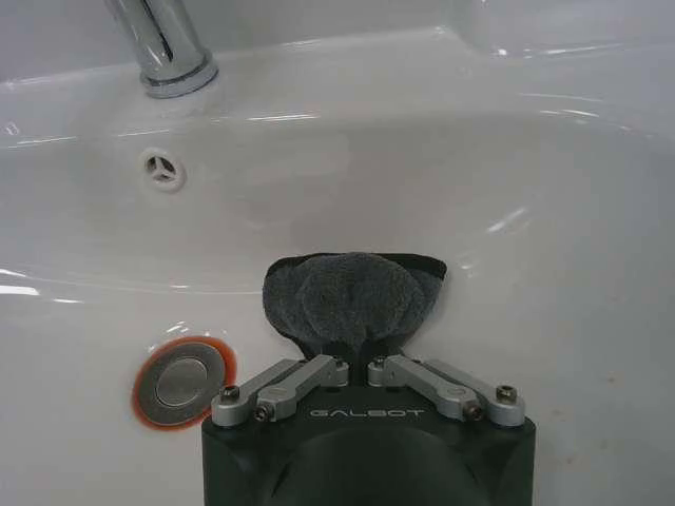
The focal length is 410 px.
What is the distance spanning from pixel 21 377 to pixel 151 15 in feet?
0.832

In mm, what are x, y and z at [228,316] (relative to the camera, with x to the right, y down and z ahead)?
(-70, 42, 280)

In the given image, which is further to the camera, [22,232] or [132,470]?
[22,232]

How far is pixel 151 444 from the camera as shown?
24.5cm

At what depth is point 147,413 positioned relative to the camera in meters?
0.255

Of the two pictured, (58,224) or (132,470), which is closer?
(132,470)

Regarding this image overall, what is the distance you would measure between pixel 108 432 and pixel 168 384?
4.4 cm

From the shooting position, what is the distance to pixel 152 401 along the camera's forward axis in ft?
0.850

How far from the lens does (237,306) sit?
11.04 inches

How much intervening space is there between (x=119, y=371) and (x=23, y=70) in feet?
0.775

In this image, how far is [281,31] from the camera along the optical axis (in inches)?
10.60

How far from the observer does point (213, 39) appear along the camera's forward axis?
0.273 m

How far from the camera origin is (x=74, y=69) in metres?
0.301

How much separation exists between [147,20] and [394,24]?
150 millimetres

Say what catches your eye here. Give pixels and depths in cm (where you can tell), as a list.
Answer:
- faucet (160, 42): 24.0 cm
- drain (182, 381): 26.4 cm
- towel (350, 296)

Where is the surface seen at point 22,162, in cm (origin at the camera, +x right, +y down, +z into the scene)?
(-20.2, -6.1, 26.7)

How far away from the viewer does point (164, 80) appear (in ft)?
0.815
